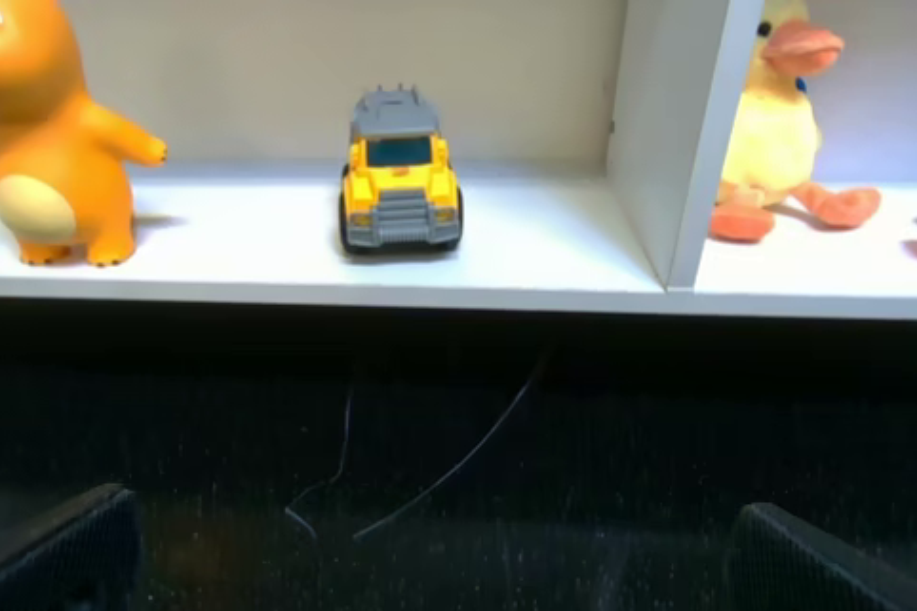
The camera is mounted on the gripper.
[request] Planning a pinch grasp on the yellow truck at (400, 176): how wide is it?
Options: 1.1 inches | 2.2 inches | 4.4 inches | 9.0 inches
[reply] 2.2 inches
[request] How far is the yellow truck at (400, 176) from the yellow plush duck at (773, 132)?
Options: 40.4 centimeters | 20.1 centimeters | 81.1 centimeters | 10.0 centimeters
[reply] 20.1 centimeters
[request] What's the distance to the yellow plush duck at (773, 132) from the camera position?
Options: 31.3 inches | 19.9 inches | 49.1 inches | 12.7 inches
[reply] 12.7 inches
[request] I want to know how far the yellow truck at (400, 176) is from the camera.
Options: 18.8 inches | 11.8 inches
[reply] 11.8 inches
